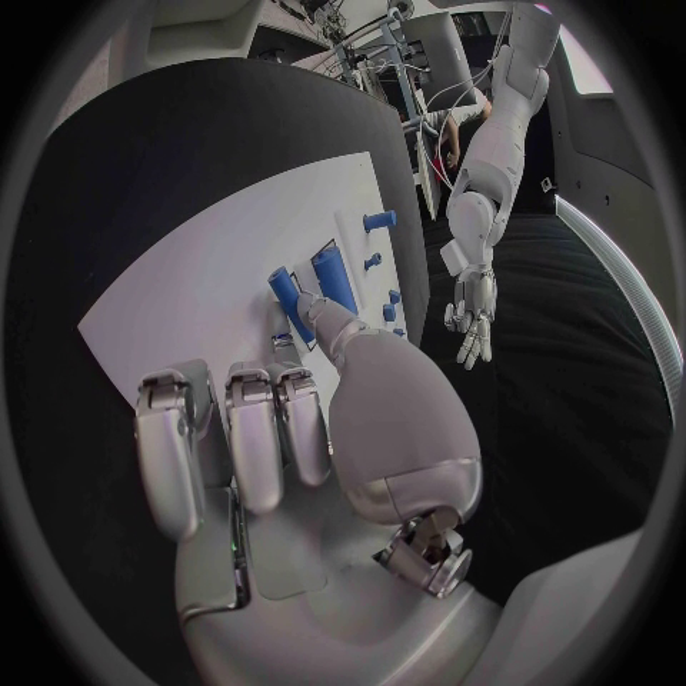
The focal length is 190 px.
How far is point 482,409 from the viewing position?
0.634 m

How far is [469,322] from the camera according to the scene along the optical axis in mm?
355

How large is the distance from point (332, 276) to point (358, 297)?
84mm

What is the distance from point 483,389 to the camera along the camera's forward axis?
0.680 m

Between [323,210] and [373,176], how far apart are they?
0.171 m

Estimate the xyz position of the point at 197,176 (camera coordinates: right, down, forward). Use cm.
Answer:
(-9.3, -8.8, 8.9)

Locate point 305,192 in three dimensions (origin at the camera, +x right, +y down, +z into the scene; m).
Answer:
(-0.032, -0.117, 0.164)

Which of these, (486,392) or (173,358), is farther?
(486,392)

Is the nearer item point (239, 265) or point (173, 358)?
point (173, 358)

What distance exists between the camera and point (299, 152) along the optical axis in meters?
0.156

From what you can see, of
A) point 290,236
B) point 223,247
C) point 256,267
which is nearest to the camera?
point 223,247

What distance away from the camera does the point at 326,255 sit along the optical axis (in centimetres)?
16.3

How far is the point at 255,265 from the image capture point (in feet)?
0.428

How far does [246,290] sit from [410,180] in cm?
61.4

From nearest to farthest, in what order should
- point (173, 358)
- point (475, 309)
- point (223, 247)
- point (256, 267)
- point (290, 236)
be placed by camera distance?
point (173, 358), point (223, 247), point (256, 267), point (290, 236), point (475, 309)

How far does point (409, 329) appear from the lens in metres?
0.484

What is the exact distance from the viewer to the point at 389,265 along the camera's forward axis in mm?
338

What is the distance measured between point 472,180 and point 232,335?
41.7cm

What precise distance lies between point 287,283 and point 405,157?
58.5cm

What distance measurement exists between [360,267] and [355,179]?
0.349 ft

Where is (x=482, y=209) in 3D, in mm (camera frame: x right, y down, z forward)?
(239, -177, 237)

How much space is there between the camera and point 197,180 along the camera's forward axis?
0.294 feet

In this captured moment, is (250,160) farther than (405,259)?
No
